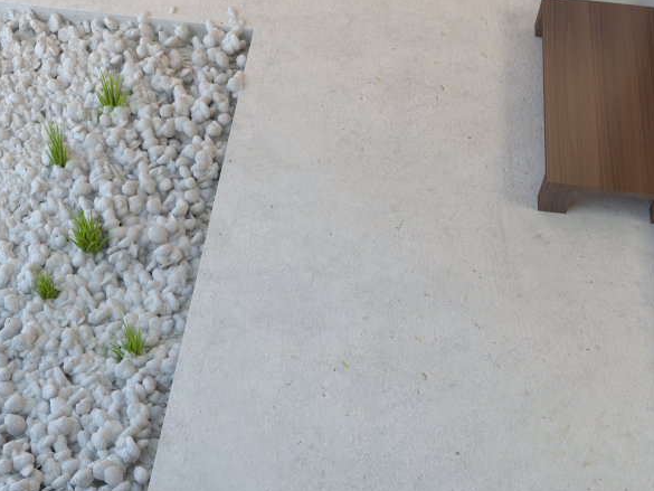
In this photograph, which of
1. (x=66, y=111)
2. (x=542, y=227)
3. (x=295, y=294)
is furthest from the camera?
(x=66, y=111)

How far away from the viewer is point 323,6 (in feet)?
9.46

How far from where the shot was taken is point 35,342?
2.12 meters

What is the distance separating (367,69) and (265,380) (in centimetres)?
102

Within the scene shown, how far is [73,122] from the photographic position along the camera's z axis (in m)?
2.55

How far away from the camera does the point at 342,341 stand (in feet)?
7.08

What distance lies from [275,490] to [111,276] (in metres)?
0.67

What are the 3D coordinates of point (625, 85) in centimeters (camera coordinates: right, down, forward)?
(76, -40, 258)

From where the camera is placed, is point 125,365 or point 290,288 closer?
point 125,365

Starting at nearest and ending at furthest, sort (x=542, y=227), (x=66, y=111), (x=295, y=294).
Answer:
1. (x=295, y=294)
2. (x=542, y=227)
3. (x=66, y=111)

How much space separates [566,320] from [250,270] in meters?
0.72

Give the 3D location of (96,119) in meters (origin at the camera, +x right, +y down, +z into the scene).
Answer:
(-0.59, -0.32, 2.58)

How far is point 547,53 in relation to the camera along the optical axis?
2.64 m

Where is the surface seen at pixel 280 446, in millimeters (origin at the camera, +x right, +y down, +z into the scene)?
(-96, 410, 1985)

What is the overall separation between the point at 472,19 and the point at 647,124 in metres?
0.64

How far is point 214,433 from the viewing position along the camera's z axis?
1997 mm

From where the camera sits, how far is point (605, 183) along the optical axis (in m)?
2.36

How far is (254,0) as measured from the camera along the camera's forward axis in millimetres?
2886

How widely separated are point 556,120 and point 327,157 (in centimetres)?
57

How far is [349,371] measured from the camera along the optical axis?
2.11m

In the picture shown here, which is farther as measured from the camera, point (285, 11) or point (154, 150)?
point (285, 11)

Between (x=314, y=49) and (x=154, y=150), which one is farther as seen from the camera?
(x=314, y=49)

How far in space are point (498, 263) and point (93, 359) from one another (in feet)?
3.12
